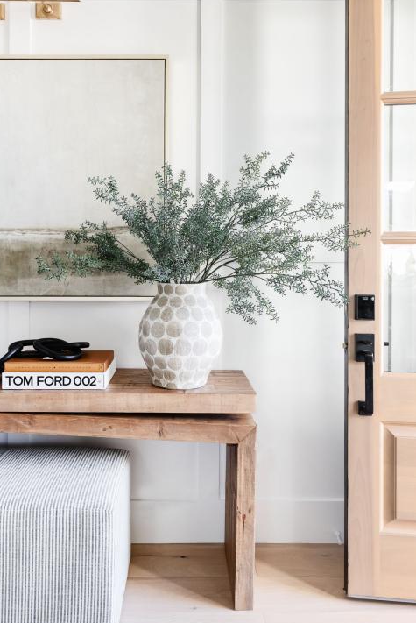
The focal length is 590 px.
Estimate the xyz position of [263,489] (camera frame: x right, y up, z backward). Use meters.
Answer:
(0.22, -0.71, -2.39)

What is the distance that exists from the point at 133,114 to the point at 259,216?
2.28 ft

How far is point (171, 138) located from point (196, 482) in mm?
1363

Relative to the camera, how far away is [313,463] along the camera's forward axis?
2383 millimetres

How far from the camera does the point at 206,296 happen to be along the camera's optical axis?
2.05 meters

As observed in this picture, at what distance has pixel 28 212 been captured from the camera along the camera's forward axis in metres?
2.25

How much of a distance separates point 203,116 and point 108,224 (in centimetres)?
56

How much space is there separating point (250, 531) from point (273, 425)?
1.77ft

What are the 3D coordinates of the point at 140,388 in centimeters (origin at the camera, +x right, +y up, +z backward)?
(-23, -25, -195)

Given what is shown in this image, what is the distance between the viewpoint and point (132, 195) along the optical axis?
81.6 inches

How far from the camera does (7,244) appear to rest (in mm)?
2250

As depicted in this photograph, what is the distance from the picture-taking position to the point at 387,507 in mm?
2037

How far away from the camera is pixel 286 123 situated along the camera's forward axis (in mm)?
2282

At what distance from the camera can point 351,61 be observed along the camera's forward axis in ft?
6.46

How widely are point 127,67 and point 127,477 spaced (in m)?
1.53

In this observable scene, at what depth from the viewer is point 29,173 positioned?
2.24m

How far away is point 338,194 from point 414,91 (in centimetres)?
48

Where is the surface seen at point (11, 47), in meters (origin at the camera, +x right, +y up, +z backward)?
(-0.76, 1.03, -2.22)
